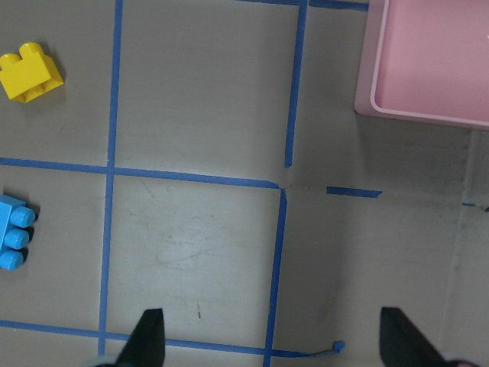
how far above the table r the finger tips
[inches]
12.7 in.
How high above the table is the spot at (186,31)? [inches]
0.0 in.
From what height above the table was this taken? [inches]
18.8 in.
